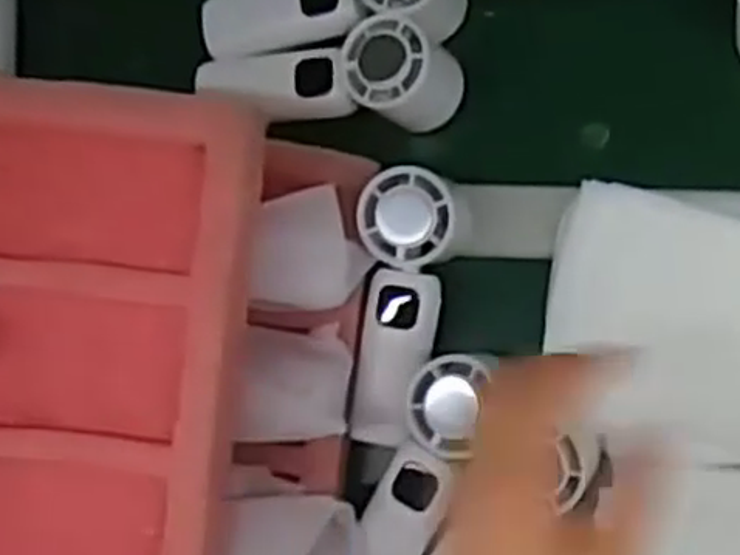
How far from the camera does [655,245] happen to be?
558 mm

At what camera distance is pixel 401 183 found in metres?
0.571

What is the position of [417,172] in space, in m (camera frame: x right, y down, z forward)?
(0.027, -0.057, 0.563)

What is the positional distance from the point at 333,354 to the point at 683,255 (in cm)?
20.1

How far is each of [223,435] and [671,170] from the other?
0.293 metres

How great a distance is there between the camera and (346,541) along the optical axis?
562mm

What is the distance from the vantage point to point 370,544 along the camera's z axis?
0.565 meters

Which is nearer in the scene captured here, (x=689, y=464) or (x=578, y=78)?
(x=689, y=464)

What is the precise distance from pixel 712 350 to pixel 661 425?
52 mm

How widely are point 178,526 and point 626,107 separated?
33.7 cm

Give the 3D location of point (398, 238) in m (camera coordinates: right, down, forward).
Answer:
(0.017, -0.021, 0.563)

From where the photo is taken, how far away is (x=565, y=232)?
0.574 metres

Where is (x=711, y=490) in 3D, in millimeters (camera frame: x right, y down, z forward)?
(188, 119, 541)

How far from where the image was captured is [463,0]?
626mm

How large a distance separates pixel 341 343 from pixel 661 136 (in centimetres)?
22.3

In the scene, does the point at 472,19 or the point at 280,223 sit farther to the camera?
the point at 472,19

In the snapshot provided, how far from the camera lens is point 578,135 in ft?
1.973

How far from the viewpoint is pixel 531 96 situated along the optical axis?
2.002ft

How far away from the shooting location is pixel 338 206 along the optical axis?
0.565 metres

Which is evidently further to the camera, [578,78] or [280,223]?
[578,78]

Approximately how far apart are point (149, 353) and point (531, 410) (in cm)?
27.7
